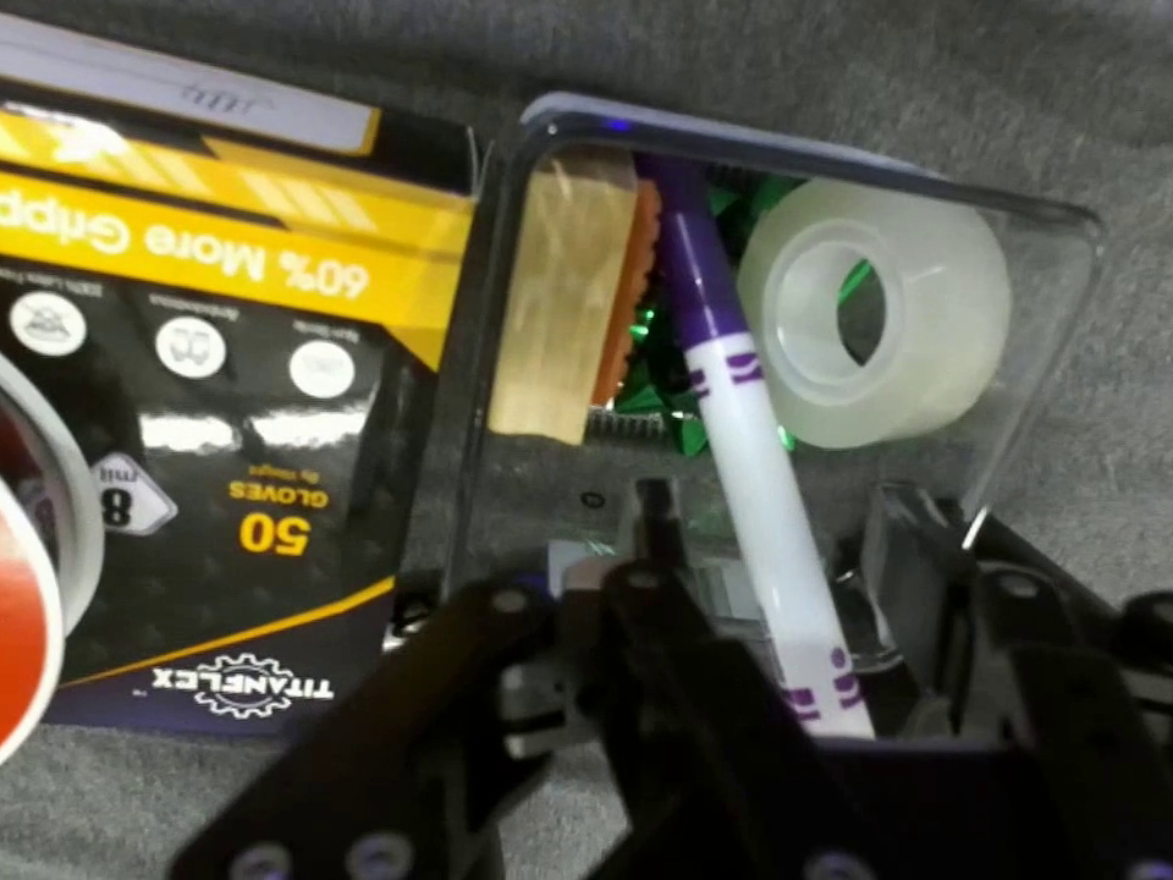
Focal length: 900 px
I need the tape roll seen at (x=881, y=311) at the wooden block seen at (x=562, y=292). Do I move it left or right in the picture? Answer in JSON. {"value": "left"}
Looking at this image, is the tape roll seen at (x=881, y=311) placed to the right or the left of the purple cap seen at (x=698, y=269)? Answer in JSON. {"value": "right"}
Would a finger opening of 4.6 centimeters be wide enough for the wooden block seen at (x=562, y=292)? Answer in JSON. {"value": true}
